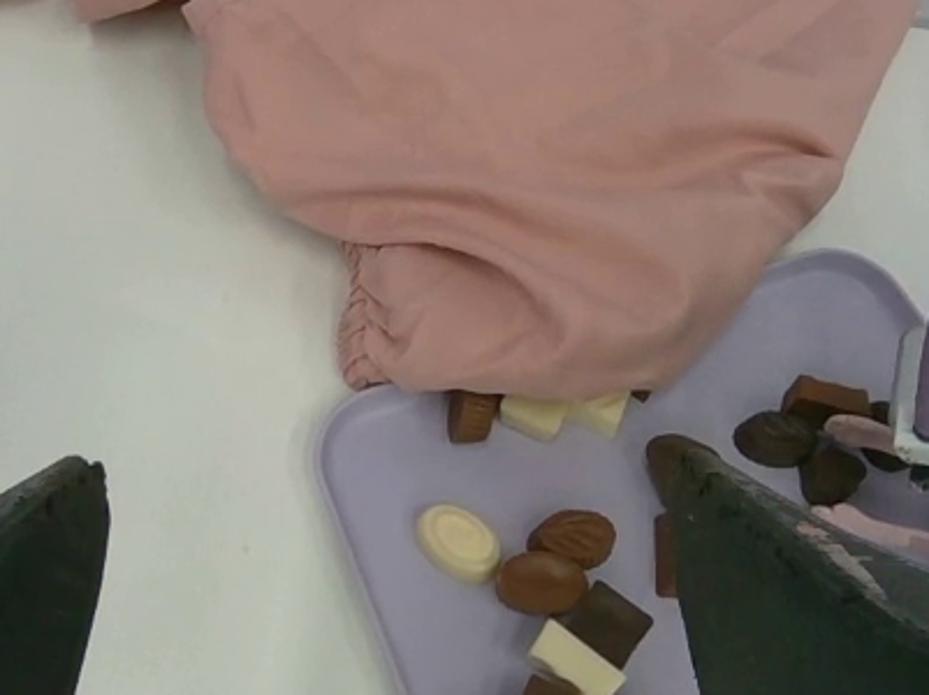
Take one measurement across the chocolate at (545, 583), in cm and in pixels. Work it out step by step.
Real span ≈ 3.6 cm
Edge pixels: (496, 583), (587, 583)
Span in pixels = 587 - 496 = 91 px
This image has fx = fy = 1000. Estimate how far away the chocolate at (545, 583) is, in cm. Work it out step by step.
Distance from the camera = focal length · real span / span in pixels = 1000 · 3.6 / 91 = 39.6 cm
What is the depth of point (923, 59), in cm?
60.2
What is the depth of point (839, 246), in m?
0.521
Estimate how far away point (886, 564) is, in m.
0.100
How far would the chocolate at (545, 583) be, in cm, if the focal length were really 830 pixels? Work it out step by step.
Distance from the camera = focal length · real span / span in pixels = 830 · 3.6 / 91 = 32.8 cm
